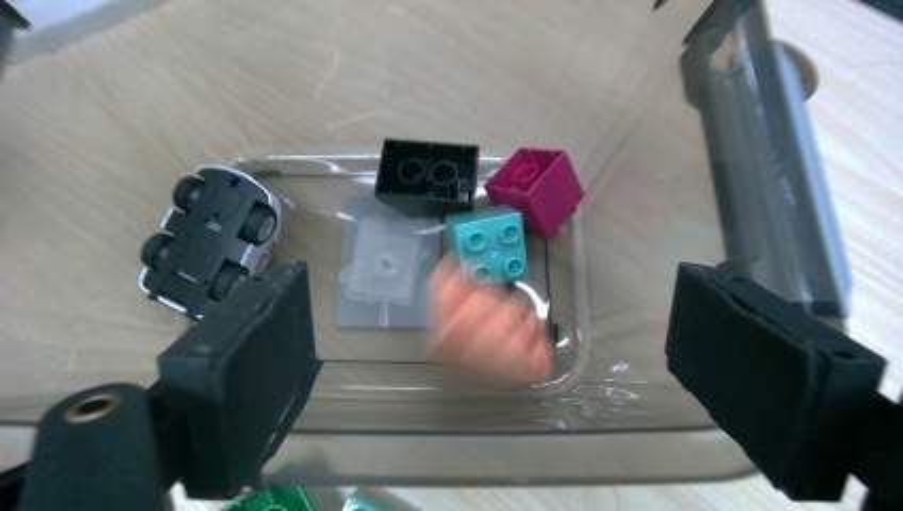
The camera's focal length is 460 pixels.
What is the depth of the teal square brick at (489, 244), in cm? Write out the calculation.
Physical size: about 3.4 cm
Edges: (452, 249), (524, 241)
Apparent size = sqrt((524 - 452)^2 + (249 - 241)^2) = 72 px
Depth = focal length * physical size / apparent size = 460 * 3.4 / 72 = 21.7 cm
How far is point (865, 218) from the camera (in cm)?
25.2
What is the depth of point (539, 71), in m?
0.279
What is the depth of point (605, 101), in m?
0.273
